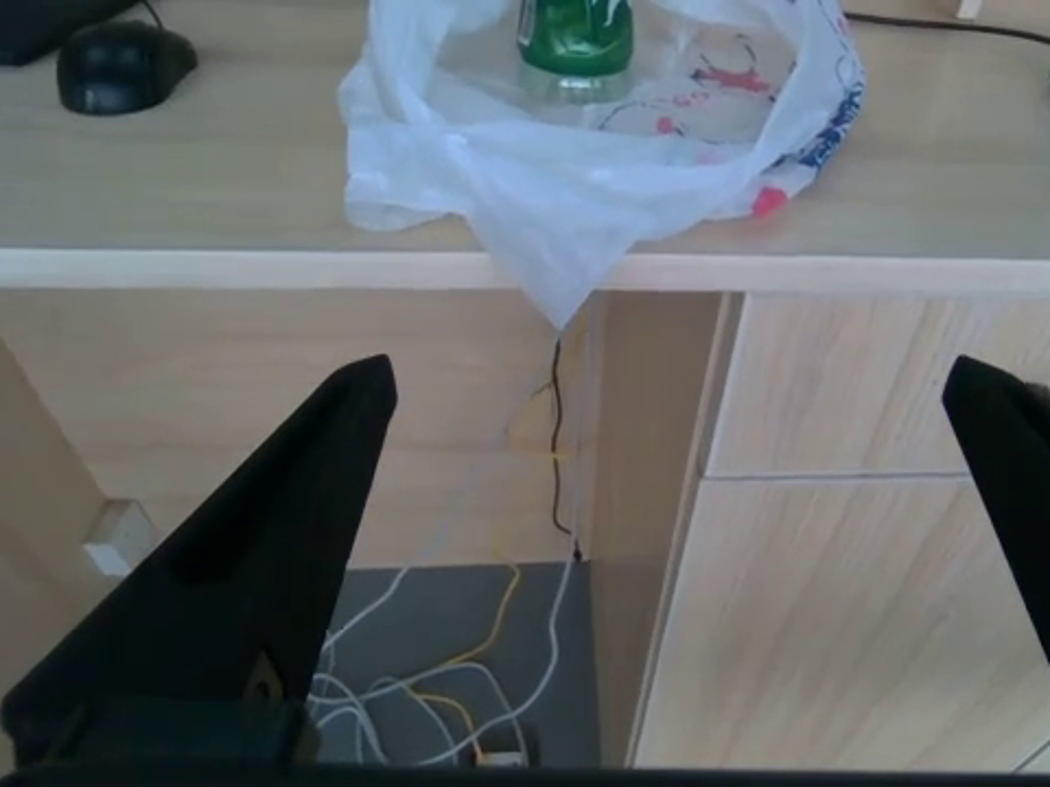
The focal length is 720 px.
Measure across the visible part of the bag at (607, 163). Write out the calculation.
True size ~ 22.3 cm
Opposite edges: (348, 163), (825, 163)
Apparent size = 825 - 348 = 477 px
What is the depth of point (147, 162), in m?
0.348
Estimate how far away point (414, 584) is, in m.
1.238
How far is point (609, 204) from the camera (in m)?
0.270
